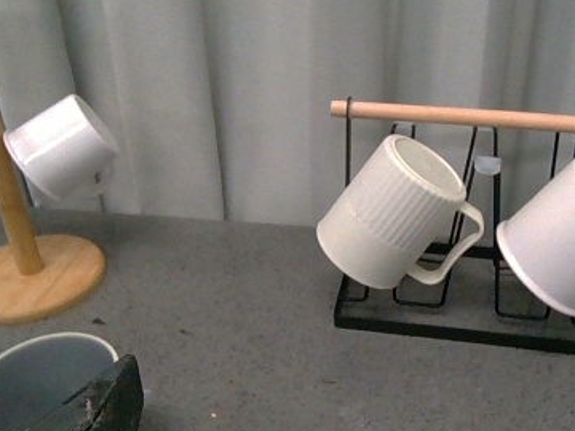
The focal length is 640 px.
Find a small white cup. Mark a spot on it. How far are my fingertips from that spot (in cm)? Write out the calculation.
Where the fingertips would meet: at (388, 372), depth ≈ 10.0 cm
Small white cup: at (61, 149), depth ≈ 52.2 cm
Ahead = object depth - fingertip depth = 52.2 - 10.0 = 42.2 cm
Right of the fingertips ≈ -23.6 cm
Down from the fingertips ≈ -8.9 cm
Distance = √(ahead² + right² + down²) = √(42.2² + (-23.6)² + (-8.9)²) = 49.2 cm
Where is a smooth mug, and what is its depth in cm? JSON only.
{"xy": [37, 374], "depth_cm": 39.1}
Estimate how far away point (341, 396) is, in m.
0.477
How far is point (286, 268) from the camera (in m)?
0.621
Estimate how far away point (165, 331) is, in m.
0.541
